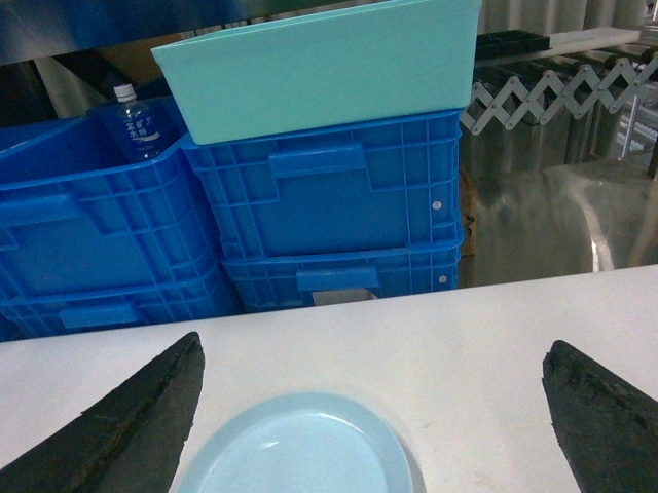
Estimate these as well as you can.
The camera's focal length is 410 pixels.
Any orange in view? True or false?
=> false
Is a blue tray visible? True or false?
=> true
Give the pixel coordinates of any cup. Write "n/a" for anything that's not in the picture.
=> n/a
